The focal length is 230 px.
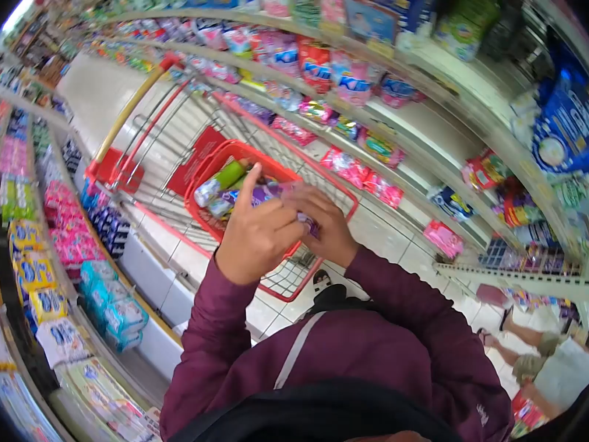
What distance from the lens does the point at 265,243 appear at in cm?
21.5

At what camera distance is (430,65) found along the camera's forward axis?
268mm

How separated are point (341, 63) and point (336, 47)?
0.179 feet

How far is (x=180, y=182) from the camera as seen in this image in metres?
0.677

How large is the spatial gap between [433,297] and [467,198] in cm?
49.6

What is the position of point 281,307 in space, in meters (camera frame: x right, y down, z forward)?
(-0.077, 0.529, 1.315)

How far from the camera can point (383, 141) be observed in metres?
0.729

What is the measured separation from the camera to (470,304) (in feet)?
3.957

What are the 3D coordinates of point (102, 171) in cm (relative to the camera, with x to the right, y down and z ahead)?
(-117.1, -29.3, 98.2)

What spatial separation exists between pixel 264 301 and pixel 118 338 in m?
0.838

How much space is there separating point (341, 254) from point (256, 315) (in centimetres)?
113.5

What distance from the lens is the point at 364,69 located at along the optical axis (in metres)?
0.459

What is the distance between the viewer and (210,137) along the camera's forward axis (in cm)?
68.2

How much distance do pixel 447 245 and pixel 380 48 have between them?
1.071 meters

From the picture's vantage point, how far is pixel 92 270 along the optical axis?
28.43 inches

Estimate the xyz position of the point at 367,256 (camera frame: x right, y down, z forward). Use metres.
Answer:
(0.114, 0.055, 0.340)

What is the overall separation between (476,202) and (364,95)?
0.501m

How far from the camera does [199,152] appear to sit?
68.0 cm
